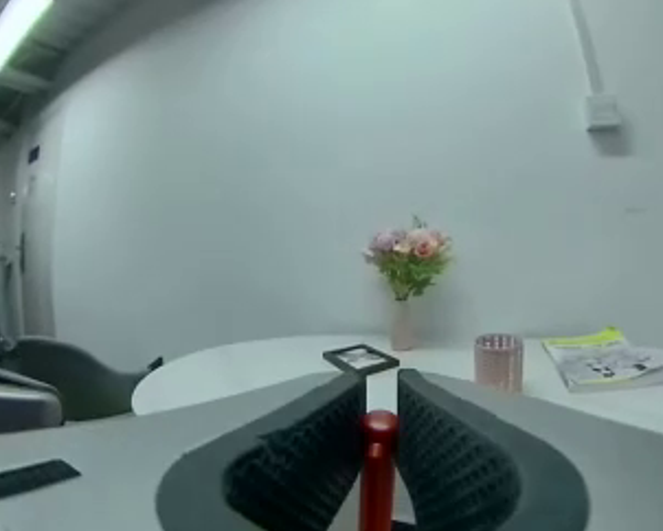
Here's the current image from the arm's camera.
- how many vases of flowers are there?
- Just one
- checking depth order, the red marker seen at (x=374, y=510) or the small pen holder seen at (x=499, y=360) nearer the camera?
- the red marker
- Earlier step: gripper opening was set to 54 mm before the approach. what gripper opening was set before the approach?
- 54 mm
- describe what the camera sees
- A gripper holds a red cylindrical object in front of a white table with a vase of flowers, a small dark frame, a pinkish cup and a magazine, against a plain pale wall.
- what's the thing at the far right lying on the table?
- It's a magazine or booklet with a yellow-green strip on its cover.
